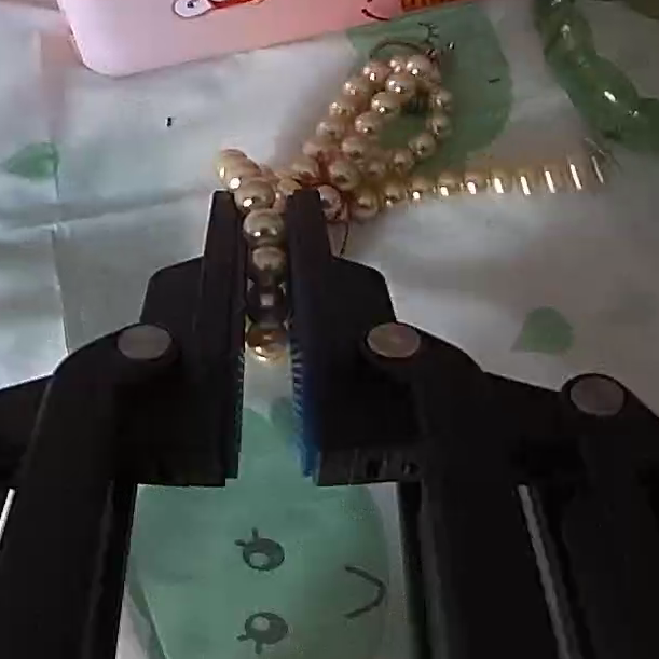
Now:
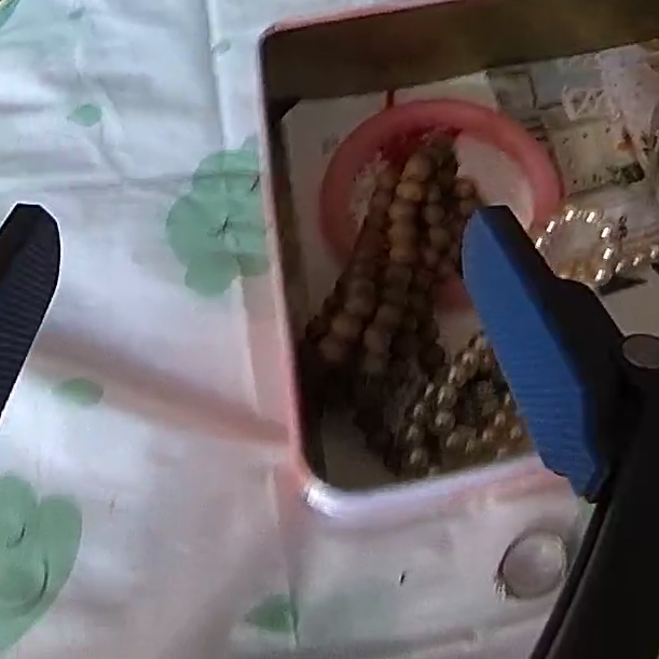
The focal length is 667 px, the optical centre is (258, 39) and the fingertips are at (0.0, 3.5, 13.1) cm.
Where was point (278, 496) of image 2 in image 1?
[42, 53]
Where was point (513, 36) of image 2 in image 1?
out of view
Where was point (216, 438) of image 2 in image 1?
out of view
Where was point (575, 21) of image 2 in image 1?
out of view
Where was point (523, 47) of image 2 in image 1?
out of view
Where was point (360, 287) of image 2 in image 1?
out of view
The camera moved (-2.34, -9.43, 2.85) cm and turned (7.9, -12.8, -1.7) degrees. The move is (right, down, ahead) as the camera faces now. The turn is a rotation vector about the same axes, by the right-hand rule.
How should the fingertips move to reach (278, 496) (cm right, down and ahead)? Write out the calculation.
Match in image 1: (42, 53)
Lens distortion: too large to triangulate
Depth by eye ≈ 14.4 cm
Right of the camera ≈ 0.5 cm
Down from the camera ≈ 11.9 cm
From the fingertips = (right, down, depth) − fingertips = (0.5, 11.9, 14.4) − (0.0, 3.5, 13.1) = (0.5, 8.4, 1.3) cm
Between the fingers? no
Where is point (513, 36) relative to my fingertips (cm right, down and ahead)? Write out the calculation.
Match in image 1: out of view, so can't triangulate
Depth by eye ≈ 23.1 cm
Right of the camera ≈ 9.3 cm
Down from the camera ≈ -0.1 cm
From the fingertips = (right, down, depth) − fingertips = (9.3, -0.1, 23.1) − (0.0, 3.5, 13.1) = (9.3, -3.6, 10.0) cm
Between the fingers? no
